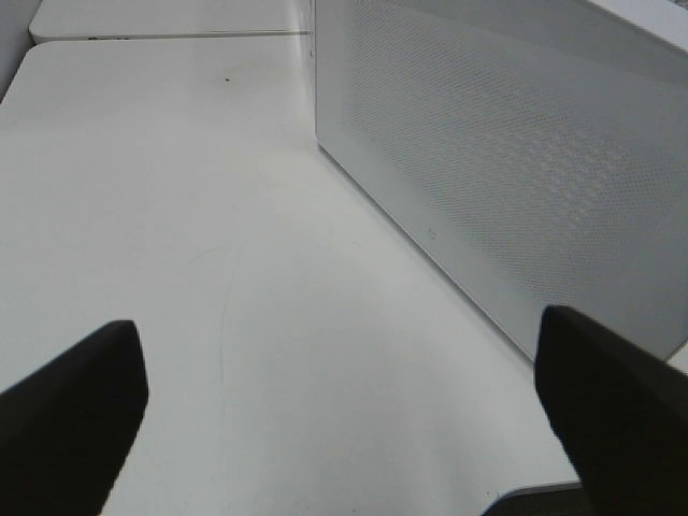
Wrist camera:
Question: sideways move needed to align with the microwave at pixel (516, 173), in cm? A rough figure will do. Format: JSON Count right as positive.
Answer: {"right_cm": 11}

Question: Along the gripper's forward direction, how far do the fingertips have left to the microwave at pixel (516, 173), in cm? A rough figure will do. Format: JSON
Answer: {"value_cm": 22}

